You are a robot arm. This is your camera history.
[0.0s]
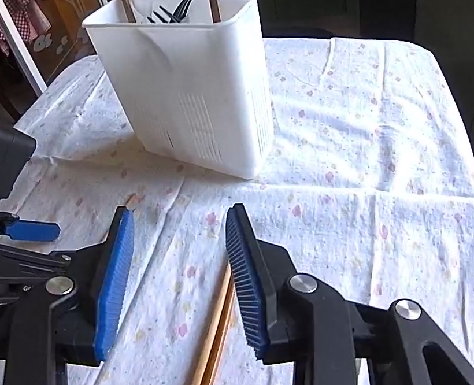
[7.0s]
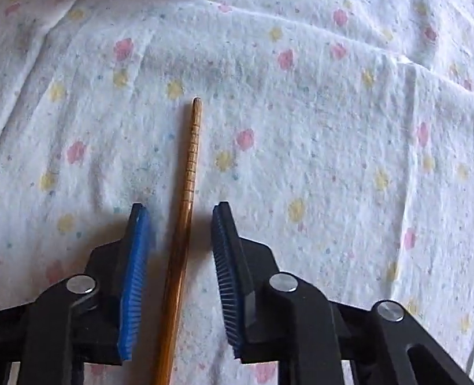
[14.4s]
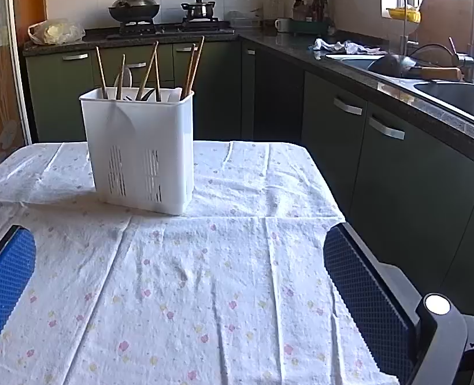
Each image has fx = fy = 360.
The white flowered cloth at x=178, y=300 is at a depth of 0.341 metres.
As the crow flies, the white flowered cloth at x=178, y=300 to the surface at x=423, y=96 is 0.685 metres.
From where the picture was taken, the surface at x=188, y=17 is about 2.017 metres away.
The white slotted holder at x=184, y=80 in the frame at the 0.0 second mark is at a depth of 0.252 metres.
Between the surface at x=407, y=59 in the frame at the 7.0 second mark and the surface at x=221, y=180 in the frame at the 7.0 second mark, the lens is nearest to the surface at x=221, y=180 in the frame at the 7.0 second mark.
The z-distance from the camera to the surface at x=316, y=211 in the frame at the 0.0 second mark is 0.289 metres.
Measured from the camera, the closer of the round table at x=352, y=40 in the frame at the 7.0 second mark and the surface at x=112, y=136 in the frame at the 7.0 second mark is the surface at x=112, y=136 in the frame at the 7.0 second mark.
